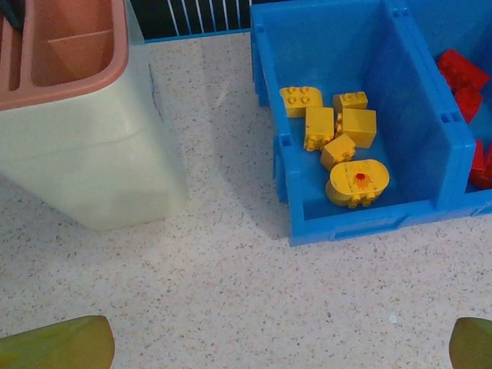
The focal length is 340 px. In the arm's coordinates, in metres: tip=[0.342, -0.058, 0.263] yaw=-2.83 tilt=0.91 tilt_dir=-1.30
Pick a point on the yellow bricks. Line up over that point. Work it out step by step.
Yellow bricks: at (342, 131)
Where the gripper would land: (269, 360)
Gap right in the image ~ 0.078 m
Gap up in the image ~ 0.236 m
Image right, in the arm's axes = (cos(yaw), sin(yaw)) = (cos(-2.83), sin(-2.83)) = (-0.952, -0.307)
Image up, in the arm's axes = (-sin(yaw), cos(yaw)) = (0.307, -0.952)
Move = gap right * image right + gap up * image up = 0.078 * (-0.952, -0.307) + 0.236 * (0.307, -0.952) = (-0.002, -0.249) m
New position = tip + move = (0.342, -0.058) + (-0.002, -0.249) = (0.340, -0.307) m
Distance to move = sqrt((-0.002)**2 + (-0.249)**2) = 0.249 m
Lined up already (within 0.02 m)? 0.249 >= 0.02, so no
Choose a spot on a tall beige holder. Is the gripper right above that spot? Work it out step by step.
Tall beige holder: at (83, 148)
Where the gripper would land: (269, 360)
Gap right in the image ~ -0.133 m
Gap up in the image ~ 0.129 m
Image right, in the arm's axes = (cos(yaw), sin(yaw)) = (cos(-2.83), sin(-2.83)) = (-0.952, -0.307)
Image up, in the arm's axes = (-sin(yaw), cos(yaw)) = (0.307, -0.952)
Move = gap right * image right + gap up * image up = -0.133 * (-0.952, -0.307) + 0.129 * (0.307, -0.952) = (0.166, -0.082) m
New position = tip + move = (0.342, -0.058) + (0.166, -0.082) = (0.508, -0.140) m
Distance to move = sqrt(0.166**2 + (-0.082)**2) = 0.185 m
Lined up (within 0.02 m)? 0.185 >= 0.02, so no
